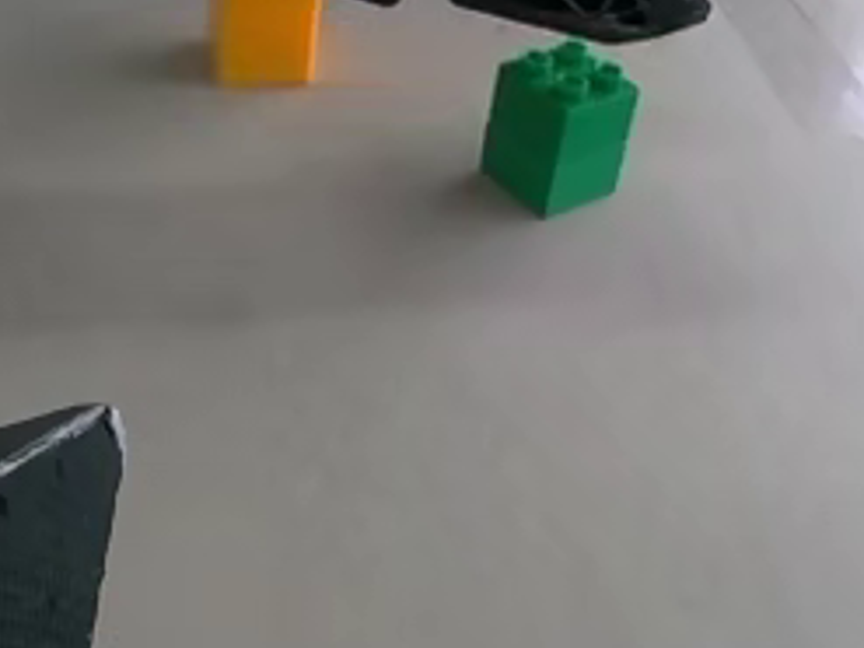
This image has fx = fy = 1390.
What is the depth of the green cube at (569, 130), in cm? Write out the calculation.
Physical size ≈ 4.2 cm
Opposite edges: (491, 112), (627, 144)
Size in the image = sqrt((627 - 491)^2 + (144 - 112)^2) = 140 px
Distance from the camera = focal length * physical size / size in the image = 1390 * 4.2 / 140 = 41.7 cm
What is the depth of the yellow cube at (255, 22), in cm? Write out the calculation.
Physical size ≈ 3.4 cm
Opposite edges: (211, 22), (320, 22)
Size in the image = 320 - 211 = 109 px
Distance from the camera = focal length * physical size / size in the image = 1390 * 3.4 / 109 = 43.4 cm
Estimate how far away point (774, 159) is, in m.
0.455
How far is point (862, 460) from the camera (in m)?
0.343
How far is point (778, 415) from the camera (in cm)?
35.3
